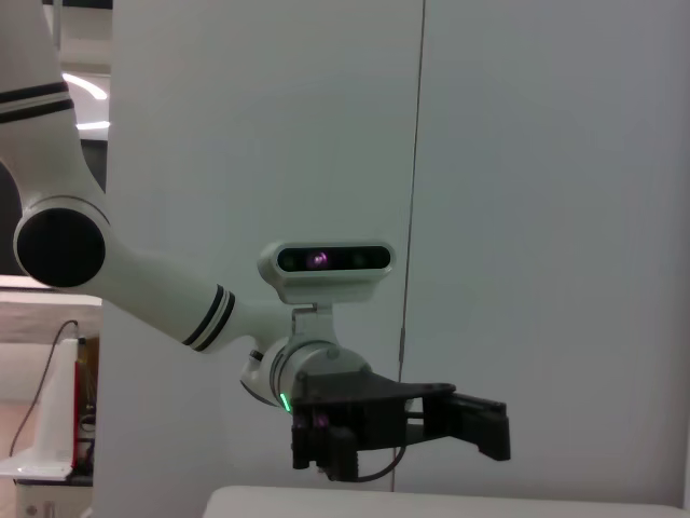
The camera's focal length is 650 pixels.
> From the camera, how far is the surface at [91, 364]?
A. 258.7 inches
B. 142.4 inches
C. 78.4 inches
C
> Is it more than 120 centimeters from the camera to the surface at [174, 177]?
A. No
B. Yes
A
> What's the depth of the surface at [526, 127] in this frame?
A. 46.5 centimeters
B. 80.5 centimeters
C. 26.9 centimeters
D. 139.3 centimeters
B
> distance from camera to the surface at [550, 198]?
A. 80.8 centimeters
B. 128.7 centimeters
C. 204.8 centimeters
A
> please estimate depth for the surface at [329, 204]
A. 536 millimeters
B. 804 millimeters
B
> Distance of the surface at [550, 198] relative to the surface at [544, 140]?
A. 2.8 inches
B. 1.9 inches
A
